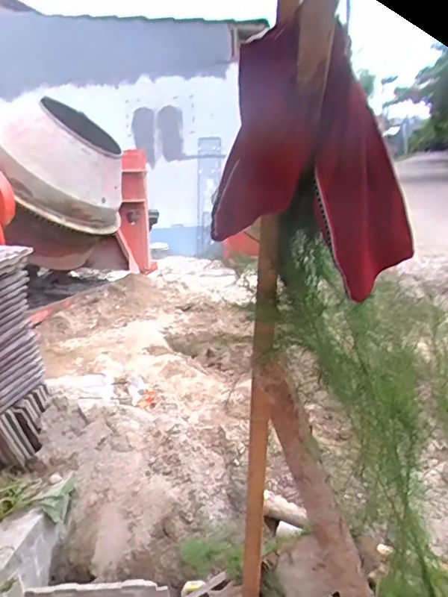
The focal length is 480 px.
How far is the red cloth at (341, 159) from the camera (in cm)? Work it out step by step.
Endpoints: (345, 34), (345, 289)
Real span ≈ 33.9 cm
Apparent span = 289 - 34 = 255 px
Distance from the camera = focal length · real span / apparent span = 480 · 33.9 / 255 = 63.8 cm
